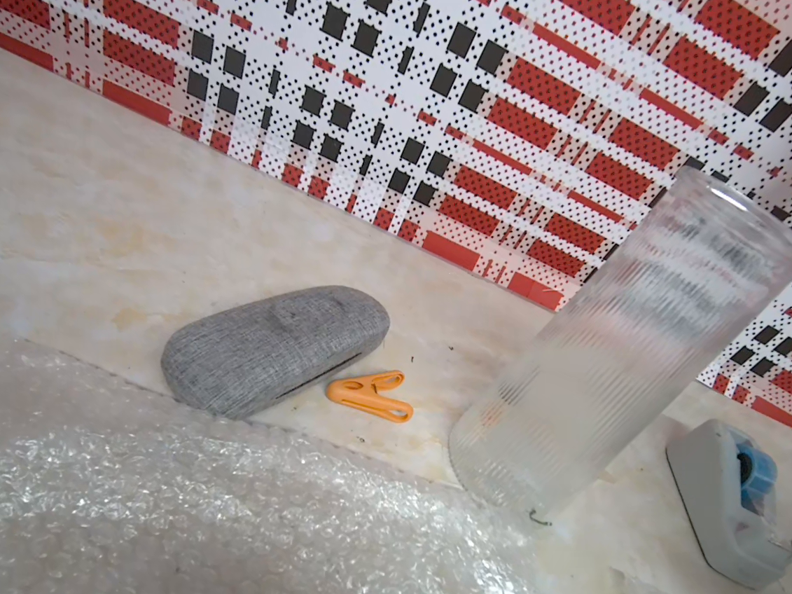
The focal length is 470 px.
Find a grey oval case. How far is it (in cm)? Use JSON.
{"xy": [253, 353], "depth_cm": 26.4}
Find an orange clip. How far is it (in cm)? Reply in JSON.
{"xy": [351, 391], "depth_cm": 31.1}
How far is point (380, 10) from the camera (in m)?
0.421
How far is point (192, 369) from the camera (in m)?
0.248
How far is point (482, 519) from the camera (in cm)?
29.4
